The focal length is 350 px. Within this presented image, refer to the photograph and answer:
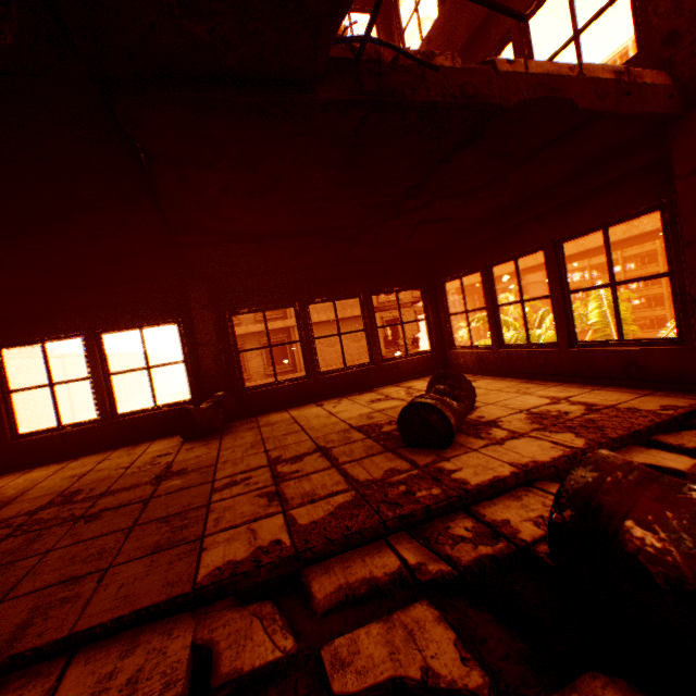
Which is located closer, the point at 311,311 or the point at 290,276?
the point at 290,276

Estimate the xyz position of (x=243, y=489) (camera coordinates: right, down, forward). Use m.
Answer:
(-0.92, 1.25, 3.06)

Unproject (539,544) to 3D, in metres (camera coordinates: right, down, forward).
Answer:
(1.02, 1.04, 1.84)

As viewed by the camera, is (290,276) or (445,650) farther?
(290,276)

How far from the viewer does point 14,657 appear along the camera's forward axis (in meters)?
1.61

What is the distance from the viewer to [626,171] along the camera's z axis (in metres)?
3.72

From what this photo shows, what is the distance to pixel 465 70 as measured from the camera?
2.44 metres

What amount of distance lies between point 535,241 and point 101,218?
5.37 meters

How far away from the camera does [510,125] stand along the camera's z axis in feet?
9.37

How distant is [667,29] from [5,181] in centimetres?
561

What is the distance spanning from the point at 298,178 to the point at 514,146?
1987mm

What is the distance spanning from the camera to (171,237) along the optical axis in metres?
4.05

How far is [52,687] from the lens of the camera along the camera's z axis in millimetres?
1479

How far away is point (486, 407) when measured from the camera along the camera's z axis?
4301mm

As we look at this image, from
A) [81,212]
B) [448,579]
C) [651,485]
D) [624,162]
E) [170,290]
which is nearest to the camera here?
[651,485]

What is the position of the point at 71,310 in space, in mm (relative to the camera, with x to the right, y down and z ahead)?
(-4548, -617, 5719)

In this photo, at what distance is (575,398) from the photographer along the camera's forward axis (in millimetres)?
4008

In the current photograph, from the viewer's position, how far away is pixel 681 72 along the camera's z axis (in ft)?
10.3

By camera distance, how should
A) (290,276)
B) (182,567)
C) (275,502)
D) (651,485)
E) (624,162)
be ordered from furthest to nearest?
(290,276) → (624,162) → (275,502) → (182,567) → (651,485)

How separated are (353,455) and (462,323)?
7616 cm

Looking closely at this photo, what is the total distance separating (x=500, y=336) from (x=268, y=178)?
4831 mm

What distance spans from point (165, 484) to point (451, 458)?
112 inches

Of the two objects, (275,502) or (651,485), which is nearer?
(651,485)
